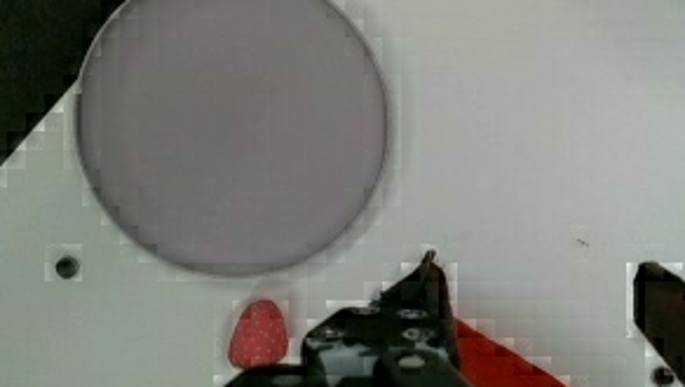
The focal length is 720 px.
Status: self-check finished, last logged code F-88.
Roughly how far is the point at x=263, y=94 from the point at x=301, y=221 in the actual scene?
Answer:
approximately 81 mm
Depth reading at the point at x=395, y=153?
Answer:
approximately 457 mm
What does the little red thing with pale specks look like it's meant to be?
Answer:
A strawberry
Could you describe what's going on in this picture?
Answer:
A black gripper reaches over a pale surface, with a small red strawberry beside it and a large round greyish-purple plate nearby. Part of a flat-looking red shape shows from behind the gripper, and a dark area fills the upper left corner.
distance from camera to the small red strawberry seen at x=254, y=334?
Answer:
approximately 463 mm
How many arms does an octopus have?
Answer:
An octopus has eight arms.
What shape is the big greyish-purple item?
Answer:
Round, like a circle
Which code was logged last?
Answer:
F-88
